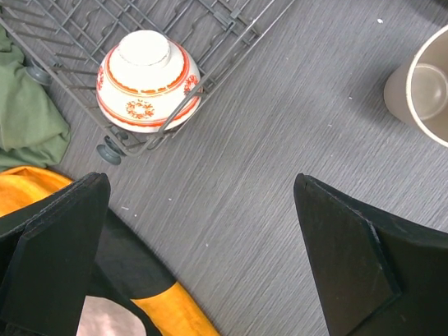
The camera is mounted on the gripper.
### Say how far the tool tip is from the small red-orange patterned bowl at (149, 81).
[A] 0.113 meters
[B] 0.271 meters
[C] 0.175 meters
[C]

